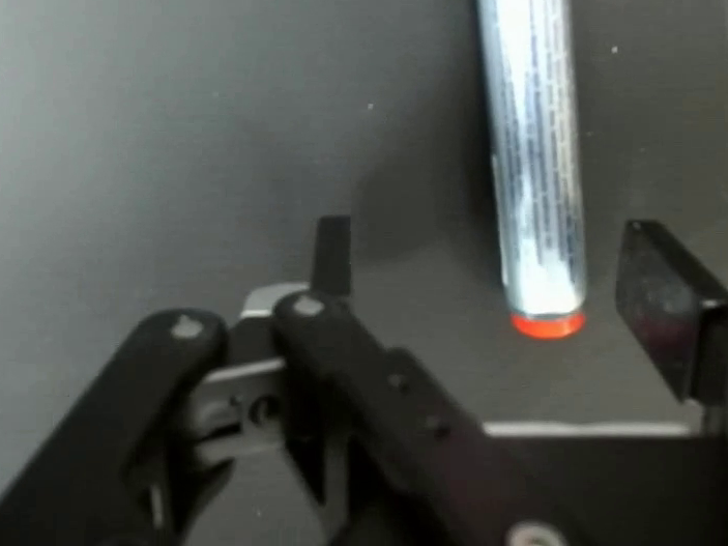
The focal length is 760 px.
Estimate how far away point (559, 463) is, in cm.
9.0
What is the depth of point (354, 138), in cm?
17.0
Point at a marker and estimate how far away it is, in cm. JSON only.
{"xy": [532, 111], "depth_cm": 15.4}
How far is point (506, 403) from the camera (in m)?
0.200
